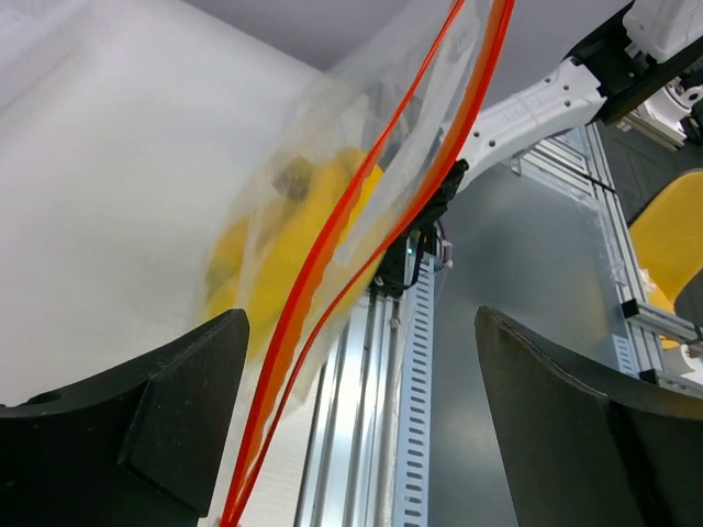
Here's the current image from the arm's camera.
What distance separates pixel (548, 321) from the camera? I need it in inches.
25 inches
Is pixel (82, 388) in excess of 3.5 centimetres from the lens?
Yes
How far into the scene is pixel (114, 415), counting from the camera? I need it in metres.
0.07 metres
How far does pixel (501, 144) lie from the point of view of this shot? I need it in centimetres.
45 centimetres
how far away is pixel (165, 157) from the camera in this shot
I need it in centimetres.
47 centimetres
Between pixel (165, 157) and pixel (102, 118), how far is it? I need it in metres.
0.08 metres
